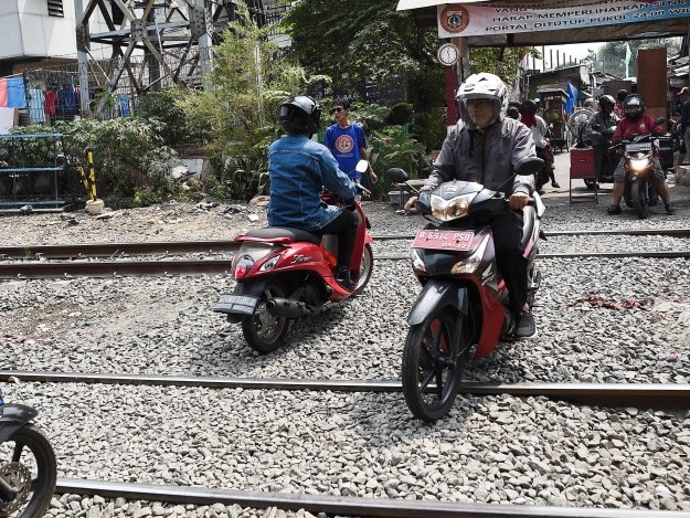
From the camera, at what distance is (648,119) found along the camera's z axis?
430 inches

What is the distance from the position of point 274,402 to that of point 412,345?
1.15 meters

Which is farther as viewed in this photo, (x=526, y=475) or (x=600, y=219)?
(x=600, y=219)

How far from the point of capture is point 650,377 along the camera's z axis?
4.58m

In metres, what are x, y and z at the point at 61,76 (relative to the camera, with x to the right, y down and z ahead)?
(-8.51, -5.47, 21.44)

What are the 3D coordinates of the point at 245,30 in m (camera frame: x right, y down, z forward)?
(-2.12, -4.87, 15.19)

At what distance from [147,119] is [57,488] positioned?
45.7 feet

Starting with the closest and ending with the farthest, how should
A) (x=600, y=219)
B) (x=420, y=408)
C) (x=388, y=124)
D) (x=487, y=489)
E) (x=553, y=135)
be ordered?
(x=487, y=489) → (x=420, y=408) → (x=600, y=219) → (x=388, y=124) → (x=553, y=135)

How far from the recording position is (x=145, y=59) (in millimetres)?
23023

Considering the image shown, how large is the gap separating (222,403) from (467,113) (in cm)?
259

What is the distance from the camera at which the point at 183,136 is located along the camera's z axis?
1828cm

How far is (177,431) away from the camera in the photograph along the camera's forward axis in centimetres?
442

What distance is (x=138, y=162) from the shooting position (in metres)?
15.0

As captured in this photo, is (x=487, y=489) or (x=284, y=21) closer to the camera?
(x=487, y=489)

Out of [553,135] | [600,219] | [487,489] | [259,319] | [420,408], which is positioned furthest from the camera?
[553,135]

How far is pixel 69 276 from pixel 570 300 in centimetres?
611

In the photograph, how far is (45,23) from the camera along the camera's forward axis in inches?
1014

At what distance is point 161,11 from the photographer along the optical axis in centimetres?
2645

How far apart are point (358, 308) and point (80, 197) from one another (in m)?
10.3

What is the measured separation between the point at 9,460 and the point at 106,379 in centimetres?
122

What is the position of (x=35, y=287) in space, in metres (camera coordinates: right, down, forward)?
(-3.71, 0.34, 8.62)

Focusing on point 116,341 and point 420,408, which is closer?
point 420,408

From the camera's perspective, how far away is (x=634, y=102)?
10911 millimetres
